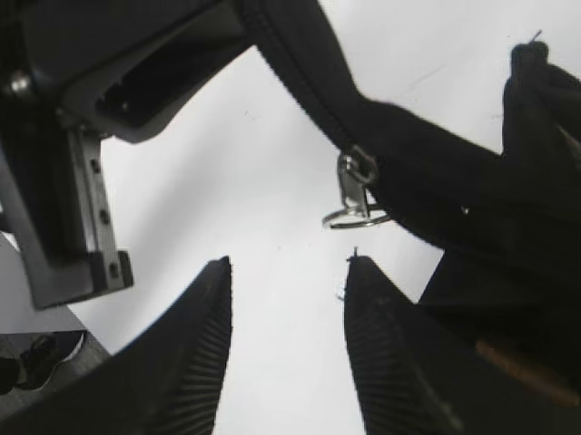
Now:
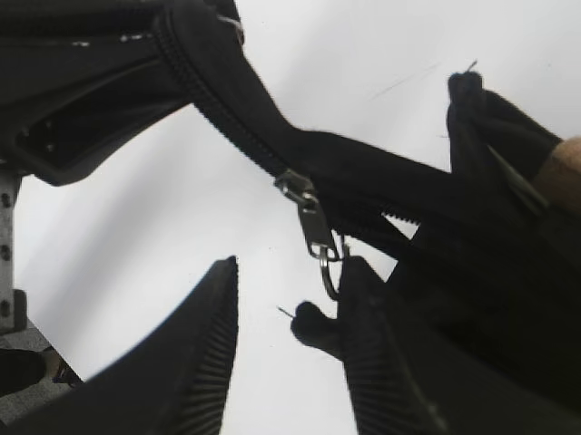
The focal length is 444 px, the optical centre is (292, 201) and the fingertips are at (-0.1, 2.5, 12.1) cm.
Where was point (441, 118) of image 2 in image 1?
[496, 96]
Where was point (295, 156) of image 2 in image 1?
[362, 131]
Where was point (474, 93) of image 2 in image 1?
[539, 64]
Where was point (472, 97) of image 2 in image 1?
[537, 67]
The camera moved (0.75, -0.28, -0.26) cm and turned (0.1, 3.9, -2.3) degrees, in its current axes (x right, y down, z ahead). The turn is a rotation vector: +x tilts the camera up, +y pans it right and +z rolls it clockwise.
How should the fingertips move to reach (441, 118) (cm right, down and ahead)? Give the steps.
In image 1: (496, 96)
Lens distortion: too large to triangulate
Depth by eye ≈ 30.3 cm
Right of the camera = (x - centre x) * depth / focal length = (441 - 292) * 30.3 / 444 = 10.2 cm
Down from the camera = (y - centre y) * depth / focal length = (118 - 201) * 30.3 / 444 = -5.7 cm
From the fingertips = (right, down, depth) - fingertips = (10.2, -5.7, 30.3) - (-0.1, 2.5, 12.1) = (10.3, -8.2, 18.2) cm
Would closing now pinch that exact spot? no
